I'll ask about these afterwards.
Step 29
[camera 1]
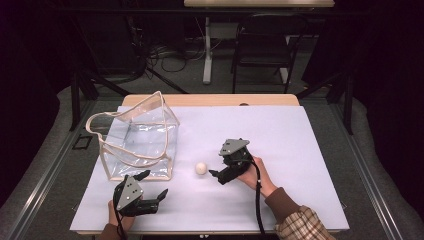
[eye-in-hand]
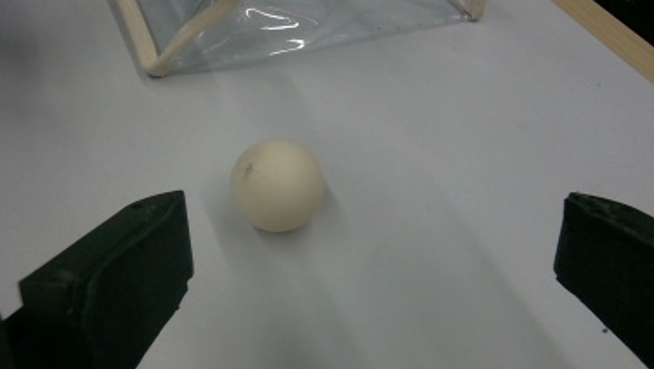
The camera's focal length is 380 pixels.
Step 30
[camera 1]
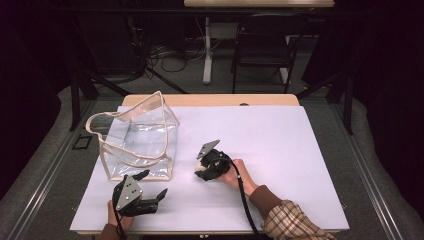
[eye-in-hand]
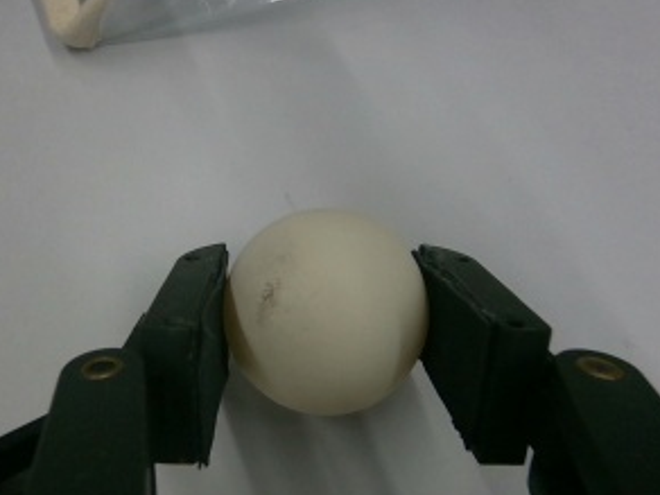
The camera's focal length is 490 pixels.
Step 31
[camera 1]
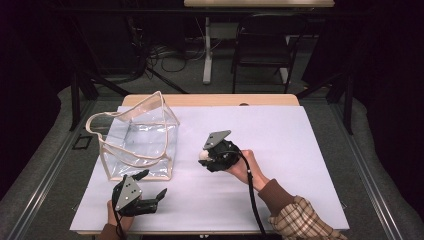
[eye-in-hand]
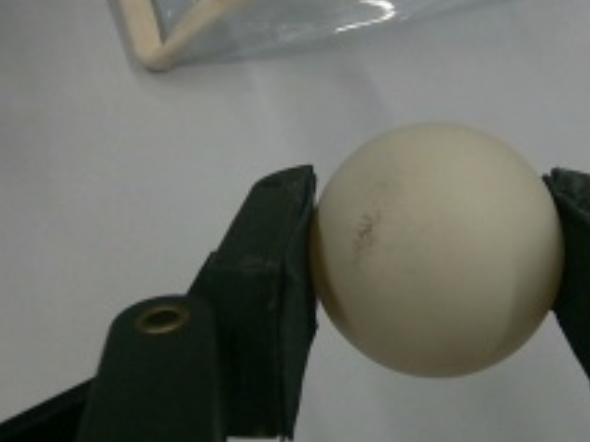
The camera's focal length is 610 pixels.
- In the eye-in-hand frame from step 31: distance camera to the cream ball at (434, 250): 6.7 cm.
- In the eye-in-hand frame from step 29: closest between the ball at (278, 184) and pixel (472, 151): The ball at (278, 184).
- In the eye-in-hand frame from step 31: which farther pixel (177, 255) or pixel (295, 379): Pixel (177, 255).
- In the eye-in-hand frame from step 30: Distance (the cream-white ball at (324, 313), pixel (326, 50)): 10.6 cm.
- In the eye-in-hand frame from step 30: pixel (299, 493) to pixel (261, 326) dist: 5.0 cm.
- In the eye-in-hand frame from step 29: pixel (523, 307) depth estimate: 16.6 cm.
